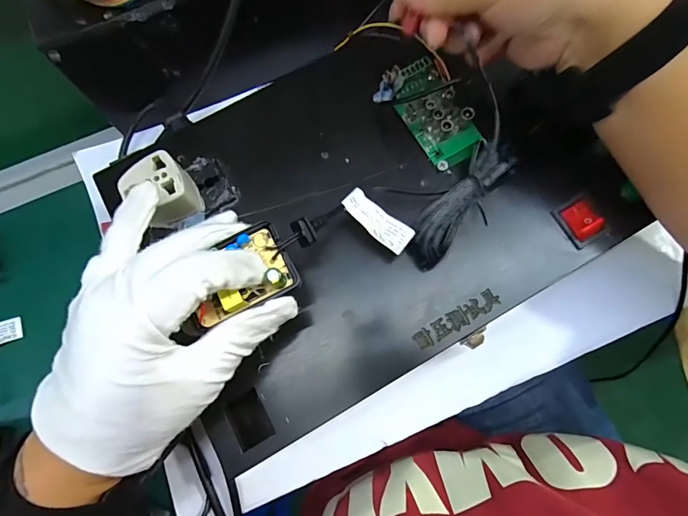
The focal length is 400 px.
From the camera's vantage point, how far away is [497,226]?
270 millimetres

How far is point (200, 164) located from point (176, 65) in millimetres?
97

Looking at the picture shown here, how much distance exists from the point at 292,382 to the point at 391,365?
61 millimetres

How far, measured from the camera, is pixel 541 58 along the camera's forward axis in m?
0.231

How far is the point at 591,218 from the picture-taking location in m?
0.259

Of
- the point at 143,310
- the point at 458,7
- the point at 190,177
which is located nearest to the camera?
the point at 143,310

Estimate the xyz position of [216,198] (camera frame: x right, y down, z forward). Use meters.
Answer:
(-0.087, -0.041, 0.274)

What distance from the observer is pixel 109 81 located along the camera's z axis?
305 mm

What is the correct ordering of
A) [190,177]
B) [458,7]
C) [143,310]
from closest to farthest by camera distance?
[143,310]
[458,7]
[190,177]

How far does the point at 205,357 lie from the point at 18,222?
263mm

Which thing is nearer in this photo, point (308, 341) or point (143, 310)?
point (143, 310)

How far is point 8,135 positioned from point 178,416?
1033 millimetres

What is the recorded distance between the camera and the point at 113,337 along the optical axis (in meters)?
0.164

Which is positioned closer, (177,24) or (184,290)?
(184,290)

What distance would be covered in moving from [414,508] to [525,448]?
8.9 cm

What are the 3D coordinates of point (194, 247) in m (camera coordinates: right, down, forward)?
(-0.074, -0.005, 0.200)

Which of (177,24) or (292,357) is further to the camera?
(177,24)

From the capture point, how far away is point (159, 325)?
16.7cm

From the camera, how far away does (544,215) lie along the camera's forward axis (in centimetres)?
26.9

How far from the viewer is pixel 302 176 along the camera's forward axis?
0.928ft

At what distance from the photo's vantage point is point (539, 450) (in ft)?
0.846

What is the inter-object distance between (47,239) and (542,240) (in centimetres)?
38.9

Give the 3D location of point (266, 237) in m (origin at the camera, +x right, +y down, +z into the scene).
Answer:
(-0.041, -0.011, 0.214)
